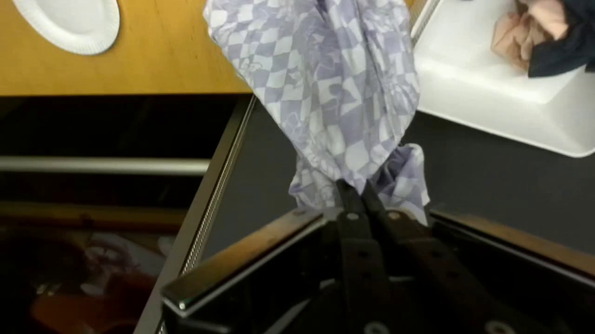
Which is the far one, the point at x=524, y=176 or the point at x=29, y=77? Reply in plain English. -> It's the point at x=29, y=77.
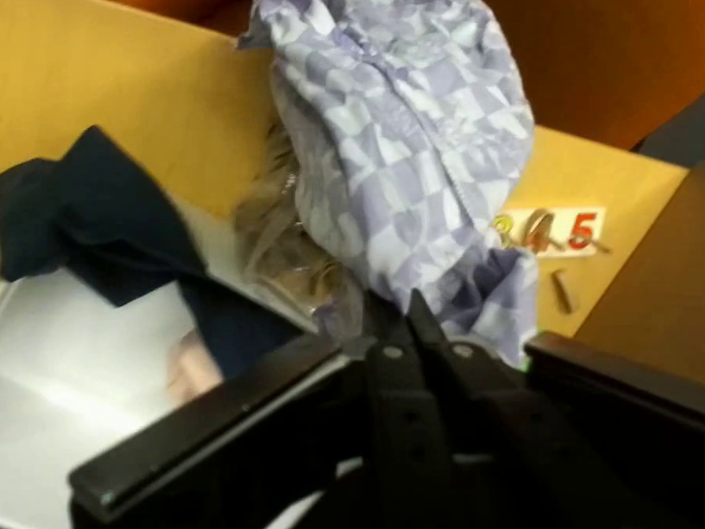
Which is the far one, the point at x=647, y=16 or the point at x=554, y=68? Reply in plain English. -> It's the point at x=554, y=68.
